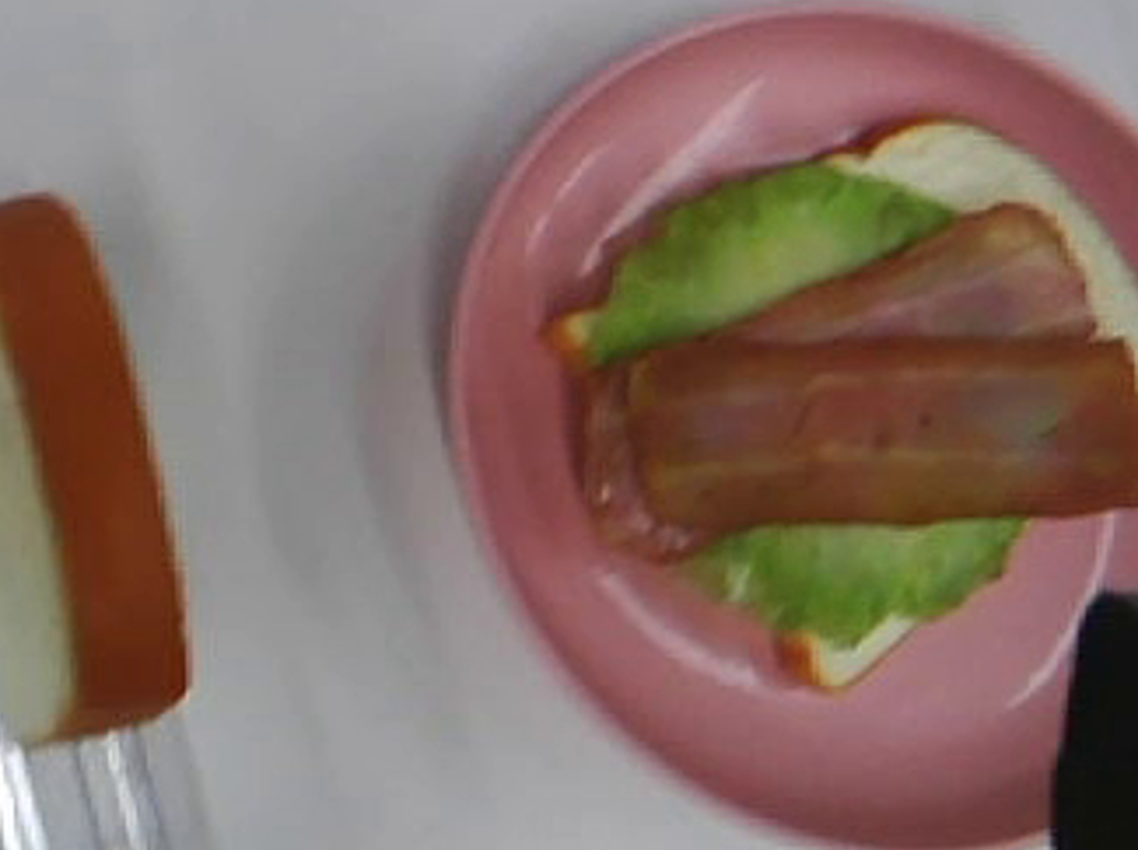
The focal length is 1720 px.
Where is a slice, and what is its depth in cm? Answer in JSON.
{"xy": [15, 358], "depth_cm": 28.6}
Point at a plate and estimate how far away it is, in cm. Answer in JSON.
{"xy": [933, 753], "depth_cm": 42.0}
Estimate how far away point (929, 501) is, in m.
0.407
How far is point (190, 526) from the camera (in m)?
0.418
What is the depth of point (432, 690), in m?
0.418
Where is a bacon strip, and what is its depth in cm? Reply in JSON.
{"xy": [880, 428], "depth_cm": 40.8}
